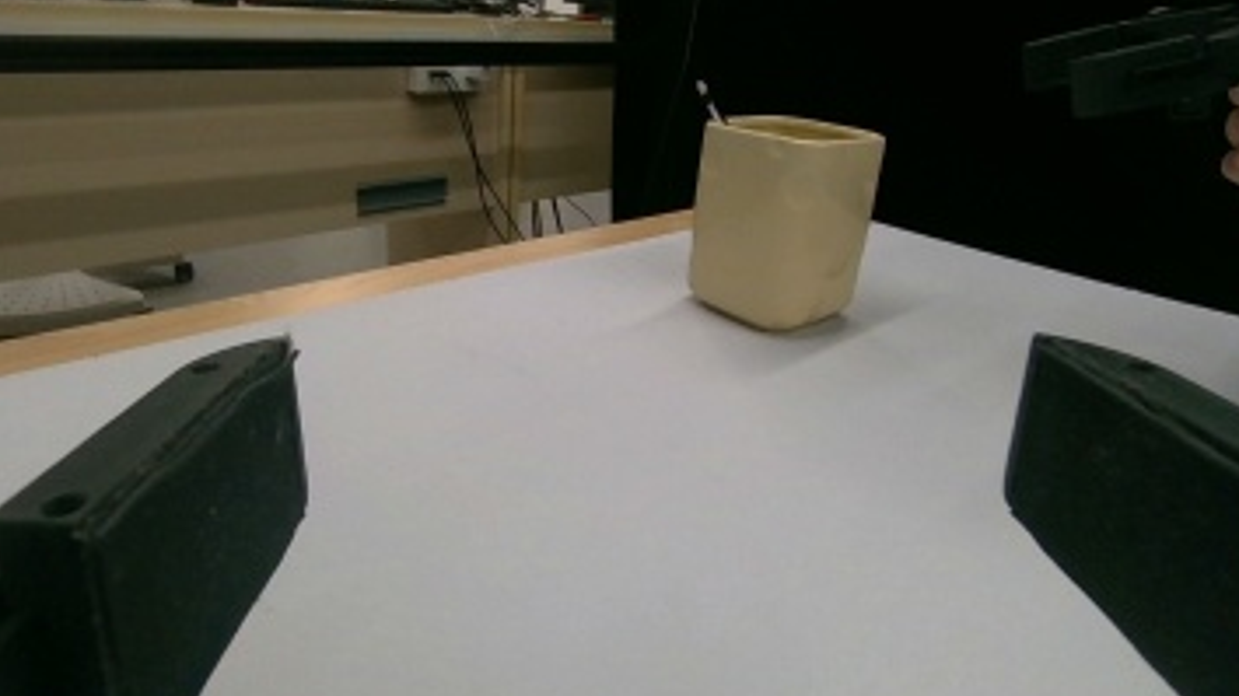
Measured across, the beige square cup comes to 10 cm.
